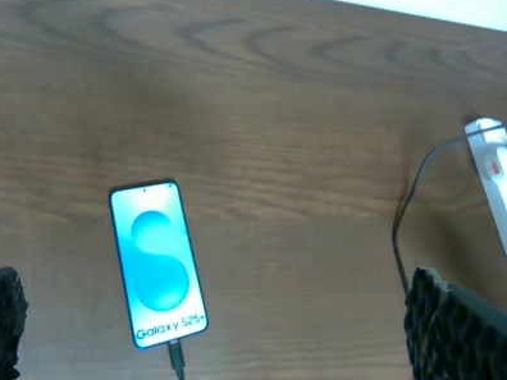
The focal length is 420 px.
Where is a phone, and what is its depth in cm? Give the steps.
Position in the image: (159, 269)
Edges: (144, 183), (172, 339)
Apparent size = sqrt((172 - 144)**2 + (339 - 183)**2) = 158 px
Actual size ~ 16.0 cm
Depth = focal length * actual size / apparent size = 420 * 16.0 / 158 = 42.5 cm
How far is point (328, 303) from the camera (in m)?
0.47
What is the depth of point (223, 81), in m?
0.55
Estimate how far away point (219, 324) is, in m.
0.43
